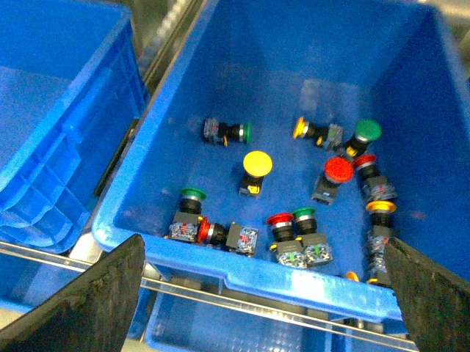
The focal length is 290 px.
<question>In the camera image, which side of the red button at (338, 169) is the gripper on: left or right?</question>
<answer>left</answer>
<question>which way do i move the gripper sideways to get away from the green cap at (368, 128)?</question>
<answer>left</answer>
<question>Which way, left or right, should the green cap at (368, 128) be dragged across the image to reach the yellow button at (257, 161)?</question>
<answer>left</answer>
